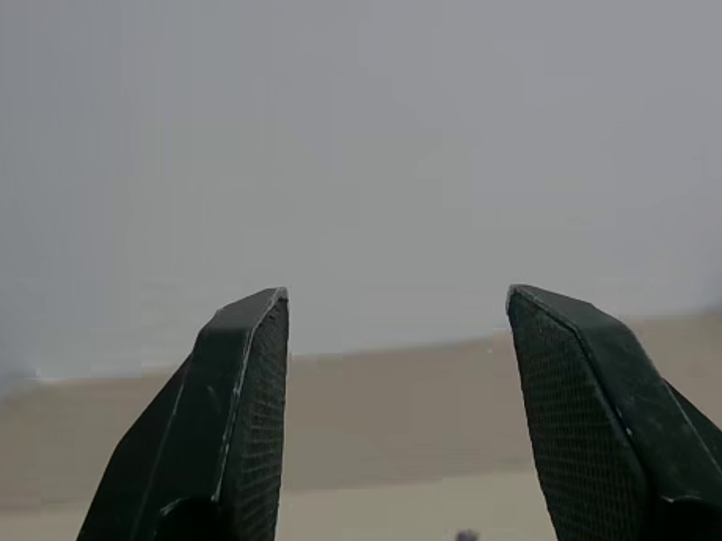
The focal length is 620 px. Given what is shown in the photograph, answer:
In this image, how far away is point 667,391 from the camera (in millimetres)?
67

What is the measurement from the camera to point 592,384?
0.226 feet

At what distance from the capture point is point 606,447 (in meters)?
0.066

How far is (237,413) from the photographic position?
6.5 centimetres

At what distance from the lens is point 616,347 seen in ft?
0.238
